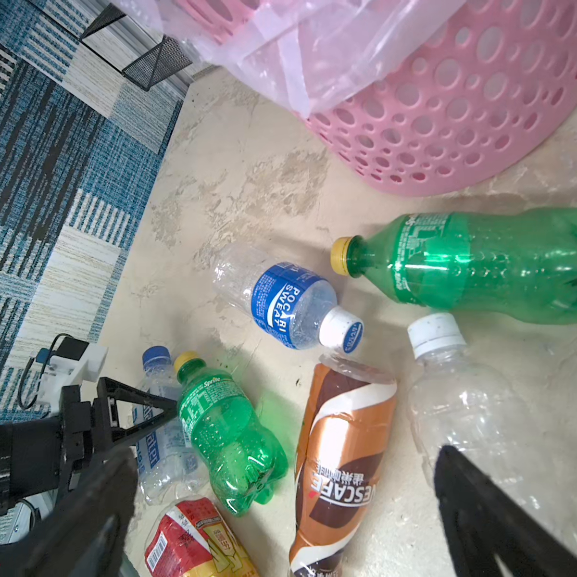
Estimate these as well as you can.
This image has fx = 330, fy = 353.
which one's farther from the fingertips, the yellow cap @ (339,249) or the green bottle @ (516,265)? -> the yellow cap
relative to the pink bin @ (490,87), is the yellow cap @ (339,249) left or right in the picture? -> left
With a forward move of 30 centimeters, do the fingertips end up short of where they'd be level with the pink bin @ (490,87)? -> no
